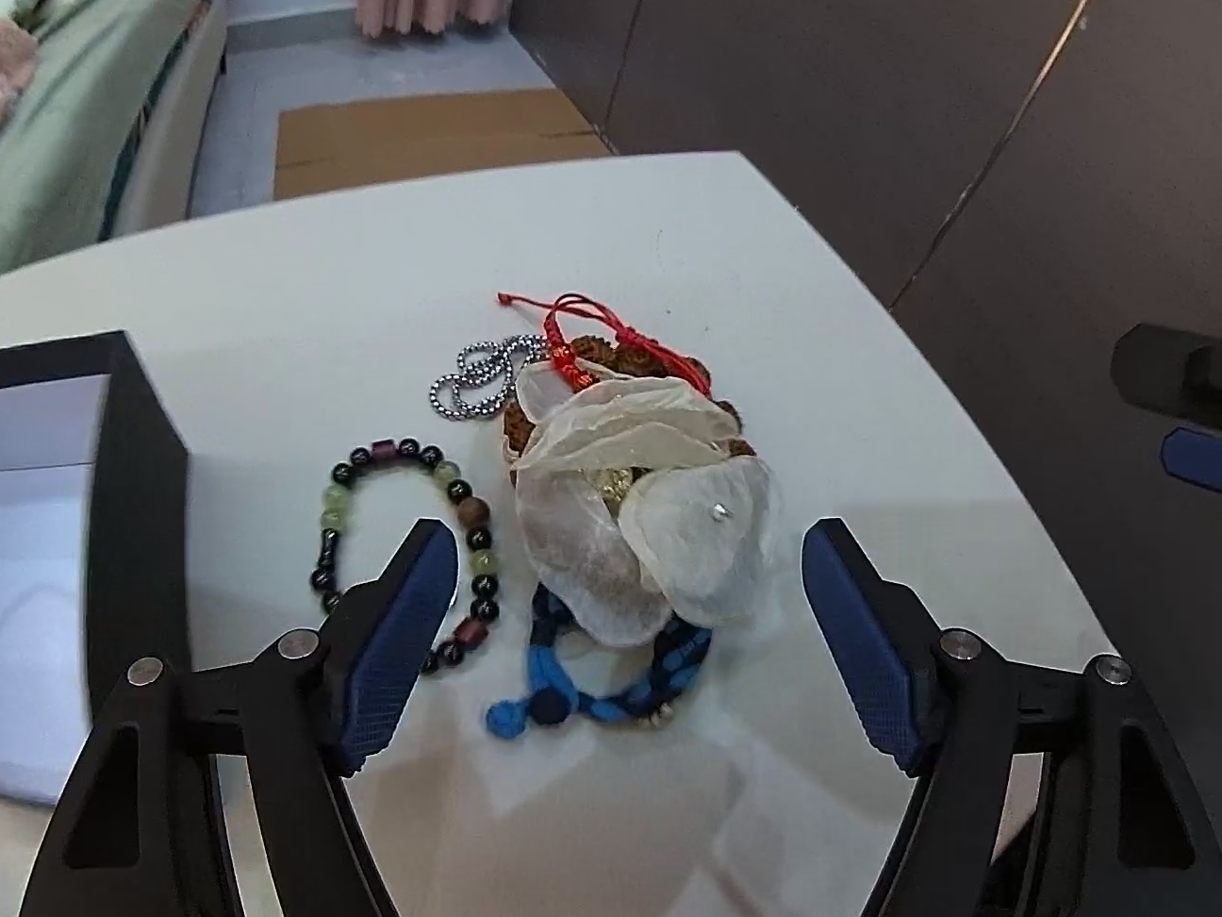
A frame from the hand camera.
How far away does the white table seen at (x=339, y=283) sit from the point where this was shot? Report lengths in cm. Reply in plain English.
The distance between the lens and the white table is 21.0 cm.
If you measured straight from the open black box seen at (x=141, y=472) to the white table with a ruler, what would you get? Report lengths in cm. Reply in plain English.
As the crow flies, the open black box to the white table is 11.9 cm.
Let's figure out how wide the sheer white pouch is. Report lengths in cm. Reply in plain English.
A grasp on the sheer white pouch requires a jaw opening of about 6.6 cm.
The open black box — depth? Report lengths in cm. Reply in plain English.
The z-distance from the camera to the open black box is 10.9 cm.
